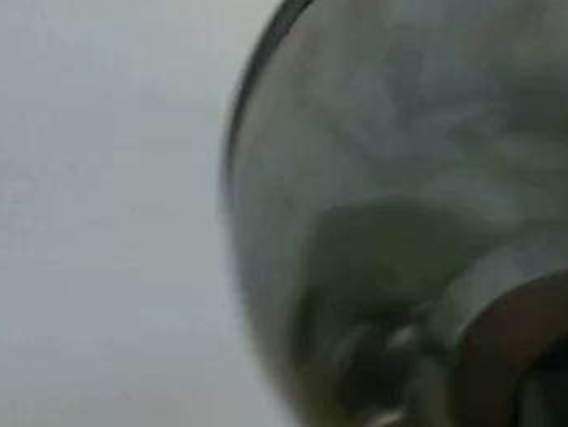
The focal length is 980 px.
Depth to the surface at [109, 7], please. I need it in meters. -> Roughly 0.423 m.
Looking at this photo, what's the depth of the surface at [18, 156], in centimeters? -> Roughly 42.5 cm from the viewpoint.
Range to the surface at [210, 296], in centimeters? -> Its depth is about 51.6 cm.
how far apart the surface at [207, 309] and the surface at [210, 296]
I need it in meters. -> It comes to 0.007 m.
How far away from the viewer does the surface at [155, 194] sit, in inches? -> The depth is 18.6 in.
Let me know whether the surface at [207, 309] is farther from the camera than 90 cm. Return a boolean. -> False
